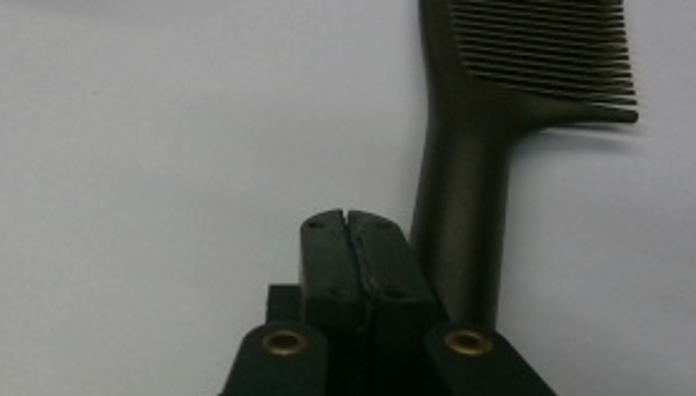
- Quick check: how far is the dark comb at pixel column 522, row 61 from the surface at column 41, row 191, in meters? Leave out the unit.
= 0.124
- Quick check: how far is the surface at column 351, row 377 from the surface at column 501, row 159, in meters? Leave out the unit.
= 0.064
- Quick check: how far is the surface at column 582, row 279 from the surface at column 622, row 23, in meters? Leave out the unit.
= 0.069
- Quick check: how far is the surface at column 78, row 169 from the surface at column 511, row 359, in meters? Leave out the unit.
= 0.123
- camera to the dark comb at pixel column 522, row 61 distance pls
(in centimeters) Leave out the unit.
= 11.7
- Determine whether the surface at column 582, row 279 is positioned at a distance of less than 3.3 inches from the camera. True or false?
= False
